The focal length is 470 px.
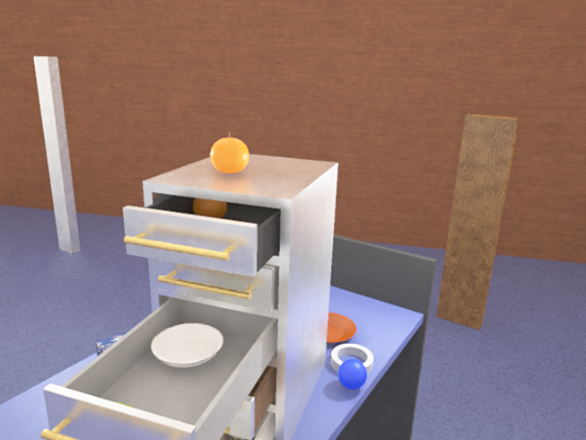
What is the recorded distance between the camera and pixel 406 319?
54.22 inches

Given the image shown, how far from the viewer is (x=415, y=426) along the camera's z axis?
6.620 feet

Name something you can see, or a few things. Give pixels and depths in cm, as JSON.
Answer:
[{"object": "bowl", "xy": [187, 345], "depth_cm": 83.8}, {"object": "ball", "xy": [352, 374], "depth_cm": 104.0}]

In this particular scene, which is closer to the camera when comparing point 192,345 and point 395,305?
point 192,345

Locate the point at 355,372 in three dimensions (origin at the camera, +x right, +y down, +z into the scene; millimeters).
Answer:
(140, 340, 1041)

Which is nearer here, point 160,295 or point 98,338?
point 160,295

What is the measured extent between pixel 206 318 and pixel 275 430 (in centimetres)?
24.3

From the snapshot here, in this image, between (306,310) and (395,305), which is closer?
(306,310)

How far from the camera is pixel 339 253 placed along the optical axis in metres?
1.517

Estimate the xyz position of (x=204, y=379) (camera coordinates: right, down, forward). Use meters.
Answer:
(-0.144, 0.259, 0.756)

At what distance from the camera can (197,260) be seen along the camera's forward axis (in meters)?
0.701

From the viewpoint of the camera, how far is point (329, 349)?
1217 mm

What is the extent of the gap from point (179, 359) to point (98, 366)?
5.55 inches

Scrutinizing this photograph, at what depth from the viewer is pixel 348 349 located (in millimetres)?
1194

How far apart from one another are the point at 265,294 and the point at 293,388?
231mm

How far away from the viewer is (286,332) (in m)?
0.794

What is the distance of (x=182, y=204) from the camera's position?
0.864 meters

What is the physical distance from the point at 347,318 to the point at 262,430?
0.548 m
